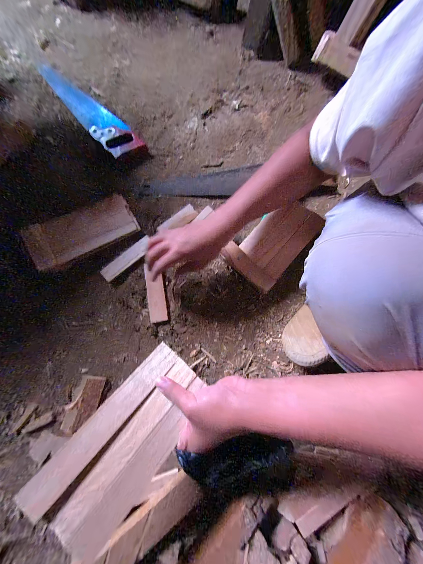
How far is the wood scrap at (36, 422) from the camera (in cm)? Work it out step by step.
Opposite edges: (21, 433), (54, 415)
Actual size ~ 7.6 cm
Apparent size = sqrt((54 - 21)**2 + (433 - 415)**2) = 38 px
Focal length ~ 180 px
Distance = focal length * actual size / apparent size = 180 * 7.6 / 38 = 36.0 cm
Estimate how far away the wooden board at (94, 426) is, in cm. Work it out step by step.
Opposite edges: (169, 348), (22, 513)
Actual size ~ 29.8 cm
Apparent size = sqrt((169 - 22)**2 + (513 - 348)**2) = 221 px
Distance = focal length * actual size / apparent size = 180 * 29.8 / 221 = 24.3 cm
